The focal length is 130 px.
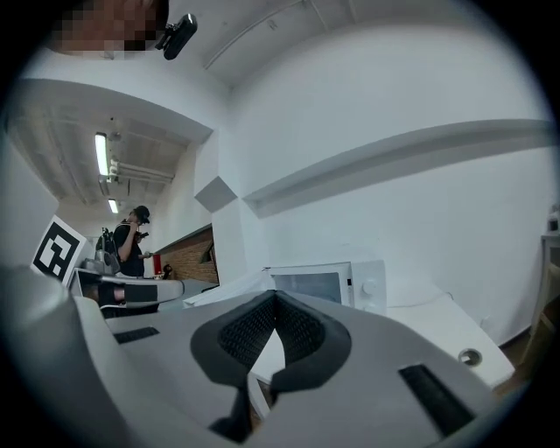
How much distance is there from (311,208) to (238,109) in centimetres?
120.7

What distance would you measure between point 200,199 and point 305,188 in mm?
848

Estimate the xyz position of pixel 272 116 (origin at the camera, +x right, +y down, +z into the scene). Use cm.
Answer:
(-4.7, -76.7, 78.9)

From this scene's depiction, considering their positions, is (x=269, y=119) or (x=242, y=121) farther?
(x=242, y=121)

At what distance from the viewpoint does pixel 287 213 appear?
35.23 inches

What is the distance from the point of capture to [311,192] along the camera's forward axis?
2.644ft

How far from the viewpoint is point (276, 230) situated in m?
0.935

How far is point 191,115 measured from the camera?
29.77 inches

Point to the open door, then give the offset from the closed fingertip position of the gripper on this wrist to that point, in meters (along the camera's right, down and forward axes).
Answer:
(234, 288), offset (-0.131, 0.143, 0.264)

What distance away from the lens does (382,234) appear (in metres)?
0.577

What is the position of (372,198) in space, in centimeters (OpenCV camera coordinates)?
(49.6, -14.0, 61.2)

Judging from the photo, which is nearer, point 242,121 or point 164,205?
point 242,121

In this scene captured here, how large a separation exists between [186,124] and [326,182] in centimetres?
117.7

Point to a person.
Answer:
(131,241)

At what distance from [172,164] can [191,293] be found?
2.668 metres

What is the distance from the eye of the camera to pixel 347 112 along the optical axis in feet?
1.709

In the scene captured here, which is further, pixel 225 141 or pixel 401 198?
pixel 225 141

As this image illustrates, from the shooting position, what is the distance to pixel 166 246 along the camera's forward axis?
2.282 metres

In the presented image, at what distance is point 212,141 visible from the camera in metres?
0.921
